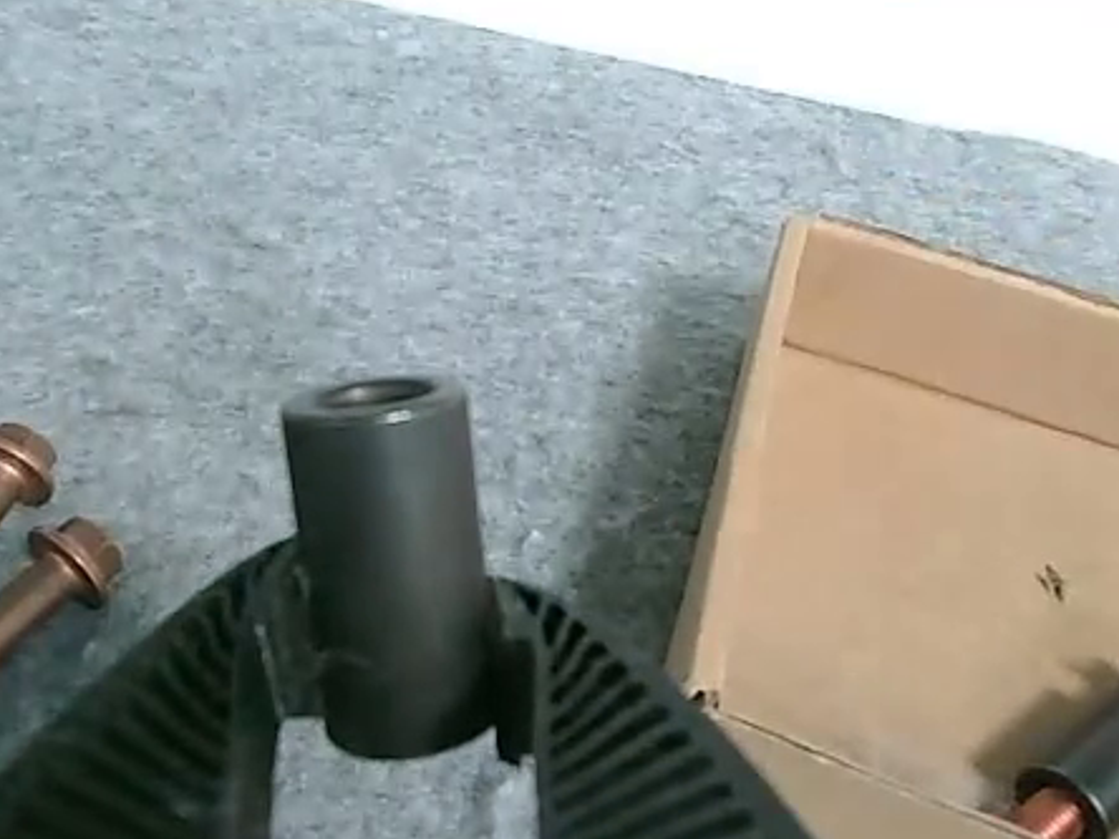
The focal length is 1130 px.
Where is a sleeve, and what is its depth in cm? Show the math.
Pixel: (379, 525)
Edge pixels: (370, 378), (418, 758)
Size in pixels = √((418 − 370)² + (758 − 378)²) = 383 px
Actual size ≈ 3.7 cm
Depth = focal length × actual size ÷ size in pixels = 1130 × 3.7 ÷ 383 = 10.9 cm
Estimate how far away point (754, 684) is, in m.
0.23
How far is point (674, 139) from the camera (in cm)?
40.0
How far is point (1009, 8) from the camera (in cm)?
40.6
